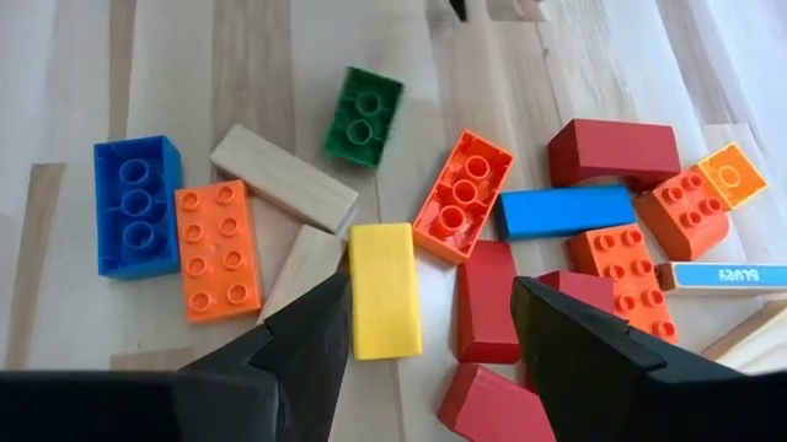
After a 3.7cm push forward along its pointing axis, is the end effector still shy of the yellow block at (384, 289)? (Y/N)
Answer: Y
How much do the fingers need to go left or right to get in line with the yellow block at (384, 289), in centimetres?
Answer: left: 1.8cm
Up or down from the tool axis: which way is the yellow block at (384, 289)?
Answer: down
